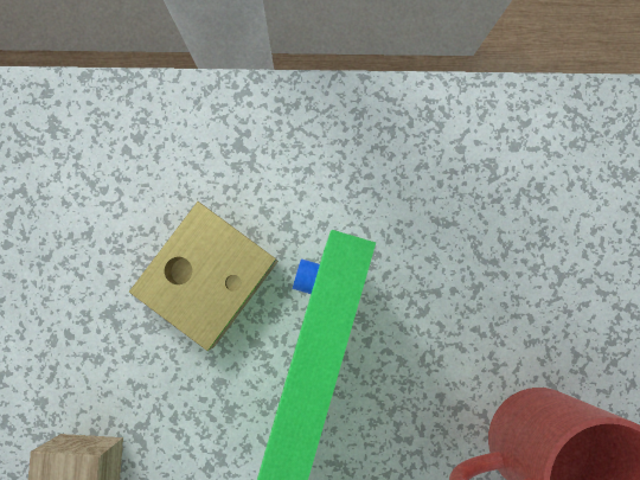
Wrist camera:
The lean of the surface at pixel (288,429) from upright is 90°.
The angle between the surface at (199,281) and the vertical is 90°.
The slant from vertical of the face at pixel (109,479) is 0°.
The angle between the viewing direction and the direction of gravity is 5°.
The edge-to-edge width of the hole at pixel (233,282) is 1 centimetre.
